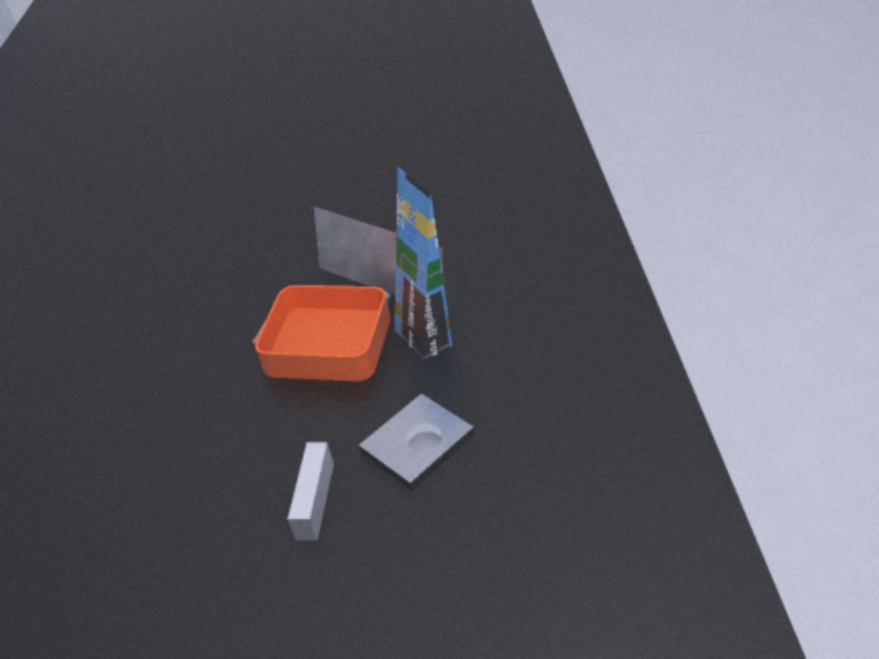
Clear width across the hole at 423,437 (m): 0.030 metres
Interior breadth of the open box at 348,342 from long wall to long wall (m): 0.093 metres
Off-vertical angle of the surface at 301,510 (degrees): 89 degrees
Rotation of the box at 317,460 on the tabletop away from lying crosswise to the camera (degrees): 85 degrees
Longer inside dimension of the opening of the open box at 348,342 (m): 0.104 metres
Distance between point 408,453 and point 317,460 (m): 0.073 metres
